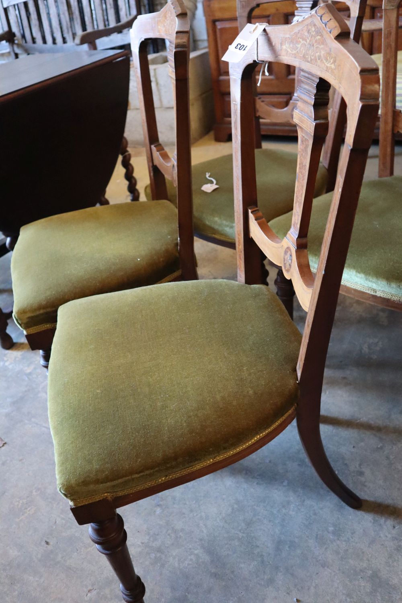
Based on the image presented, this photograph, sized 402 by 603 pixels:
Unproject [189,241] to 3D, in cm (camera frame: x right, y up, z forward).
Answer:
(-3, 15, 115)

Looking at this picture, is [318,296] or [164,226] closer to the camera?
[318,296]

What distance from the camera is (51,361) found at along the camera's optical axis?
32.6 inches

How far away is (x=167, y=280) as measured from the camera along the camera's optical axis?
1.15 m

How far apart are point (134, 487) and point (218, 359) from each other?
0.23 metres

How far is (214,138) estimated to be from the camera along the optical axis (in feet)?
10.6

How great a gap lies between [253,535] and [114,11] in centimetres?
316

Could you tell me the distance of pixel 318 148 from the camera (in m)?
0.71

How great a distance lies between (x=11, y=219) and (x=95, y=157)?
0.44m

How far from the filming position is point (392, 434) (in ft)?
3.72

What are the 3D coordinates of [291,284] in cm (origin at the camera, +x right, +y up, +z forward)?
(22, 4, 115)

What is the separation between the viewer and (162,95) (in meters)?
3.01

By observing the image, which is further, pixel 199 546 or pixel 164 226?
pixel 164 226

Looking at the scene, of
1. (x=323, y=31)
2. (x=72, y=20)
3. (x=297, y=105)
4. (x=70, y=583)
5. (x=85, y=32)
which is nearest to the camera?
(x=323, y=31)

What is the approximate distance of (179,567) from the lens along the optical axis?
94 centimetres

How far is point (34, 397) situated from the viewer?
4.52 ft

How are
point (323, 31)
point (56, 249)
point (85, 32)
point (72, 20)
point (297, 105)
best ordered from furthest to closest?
1. point (72, 20)
2. point (85, 32)
3. point (56, 249)
4. point (297, 105)
5. point (323, 31)

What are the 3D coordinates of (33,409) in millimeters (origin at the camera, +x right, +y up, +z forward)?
(-478, -308, 1338)

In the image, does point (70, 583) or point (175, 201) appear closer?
point (70, 583)

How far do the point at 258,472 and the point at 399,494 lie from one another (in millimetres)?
303

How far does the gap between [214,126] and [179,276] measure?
2.26 m

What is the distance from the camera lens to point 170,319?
0.86m

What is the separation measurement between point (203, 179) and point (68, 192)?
2.26 ft
